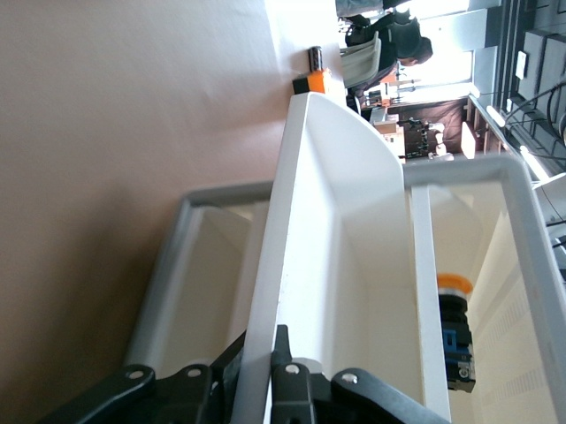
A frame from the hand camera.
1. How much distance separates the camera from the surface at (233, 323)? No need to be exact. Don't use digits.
Twenty-five centimetres
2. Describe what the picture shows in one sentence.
A sideways view from a gripper camera shows black gripper fingers at a white bin with compartments on a brown table, with a black and orange object in one compartment and a person in a workspace behind.
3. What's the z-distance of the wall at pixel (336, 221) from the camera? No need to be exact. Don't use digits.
Twenty-nine centimetres
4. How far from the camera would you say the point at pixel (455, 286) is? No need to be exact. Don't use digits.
Twenty-seven centimetres
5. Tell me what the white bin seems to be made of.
Plastic, it seems.
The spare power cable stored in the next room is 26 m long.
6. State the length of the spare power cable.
The spare power cable is 26 m long.
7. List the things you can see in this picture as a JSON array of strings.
["white compartmented bin", "black gripper fingers", "brown tabletop", "black and orange object in the bin", "black and orange object on the table", "person in dark clothing", "ceiling lights"]
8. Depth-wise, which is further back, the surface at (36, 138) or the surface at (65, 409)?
The surface at (36, 138)
